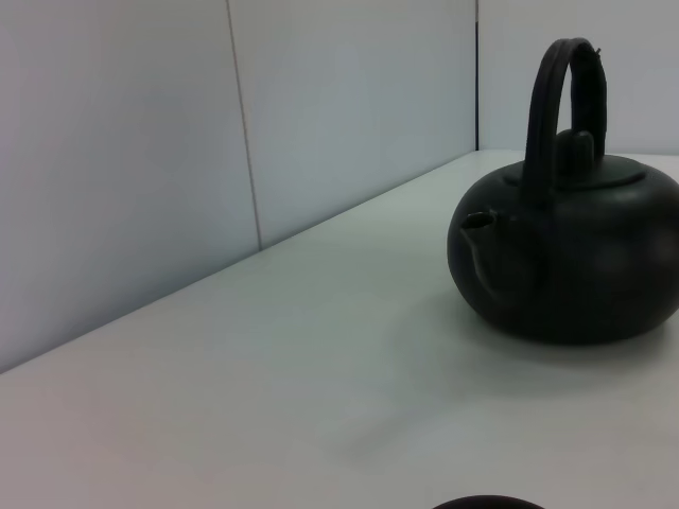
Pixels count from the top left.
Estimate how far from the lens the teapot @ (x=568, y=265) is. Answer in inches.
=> 12.5 inches
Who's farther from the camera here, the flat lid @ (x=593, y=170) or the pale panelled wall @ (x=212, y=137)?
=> the pale panelled wall
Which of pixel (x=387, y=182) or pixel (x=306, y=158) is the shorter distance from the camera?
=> pixel (x=306, y=158)
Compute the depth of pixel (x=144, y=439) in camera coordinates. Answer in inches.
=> 12.2 inches
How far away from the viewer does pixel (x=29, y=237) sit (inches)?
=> 15.7 inches
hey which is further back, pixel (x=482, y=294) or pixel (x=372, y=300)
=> pixel (x=372, y=300)
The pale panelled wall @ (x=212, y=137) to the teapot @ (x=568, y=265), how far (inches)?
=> 11.5 inches
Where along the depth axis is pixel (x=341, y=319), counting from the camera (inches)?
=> 16.2 inches
